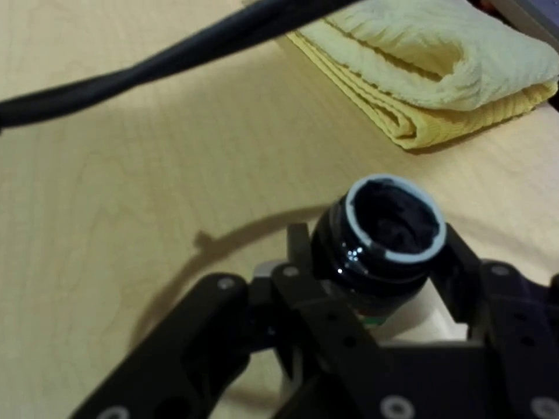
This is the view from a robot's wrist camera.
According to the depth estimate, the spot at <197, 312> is 10.6 centimetres from the camera.
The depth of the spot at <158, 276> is 21.2 centimetres.
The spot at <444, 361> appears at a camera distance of 9.1 centimetres.
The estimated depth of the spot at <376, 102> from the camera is 29.5 centimetres.
